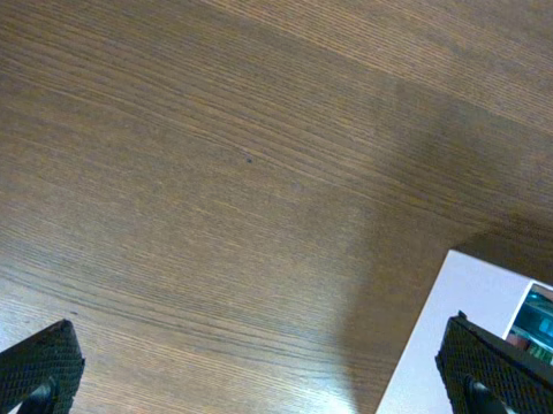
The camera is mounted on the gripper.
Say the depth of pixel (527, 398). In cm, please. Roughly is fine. 7 cm
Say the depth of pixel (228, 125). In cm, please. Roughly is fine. 31 cm
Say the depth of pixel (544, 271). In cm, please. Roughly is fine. 35 cm
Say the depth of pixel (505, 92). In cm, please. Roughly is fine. 33 cm
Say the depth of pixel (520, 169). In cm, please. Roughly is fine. 34 cm
